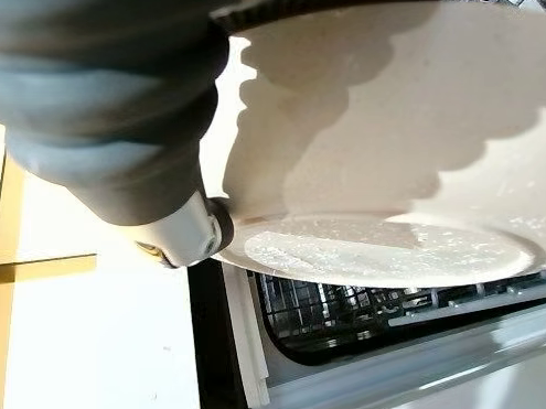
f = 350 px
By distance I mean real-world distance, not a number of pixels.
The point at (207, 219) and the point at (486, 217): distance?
Around 7.9 cm.
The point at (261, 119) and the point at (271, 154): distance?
Around 1.1 cm.
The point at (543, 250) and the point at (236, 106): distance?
Around 11.2 cm.
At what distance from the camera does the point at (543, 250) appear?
Around 12.0 cm.
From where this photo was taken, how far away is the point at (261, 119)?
Around 9.4 cm.
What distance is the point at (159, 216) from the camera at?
Around 8.1 cm.
